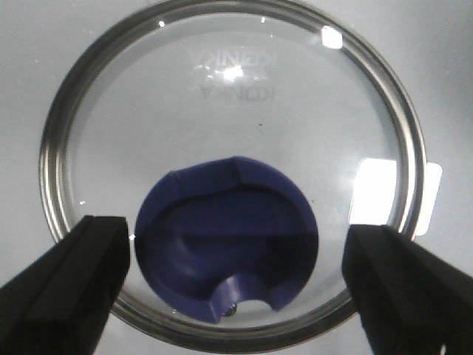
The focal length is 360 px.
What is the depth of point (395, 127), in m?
0.17
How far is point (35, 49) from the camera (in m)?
0.17
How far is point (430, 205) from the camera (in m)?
0.17
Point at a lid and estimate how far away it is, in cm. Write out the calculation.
Position in the image: (228, 169)
Edges: (137, 257), (316, 221)
Apparent size = sqrt((316 - 137)^2 + (257 - 221)^2) = 183 px
True size: about 5.9 cm
Depth = focal length * true size / apparent size = 360 * 5.9 / 183 = 11.6 cm
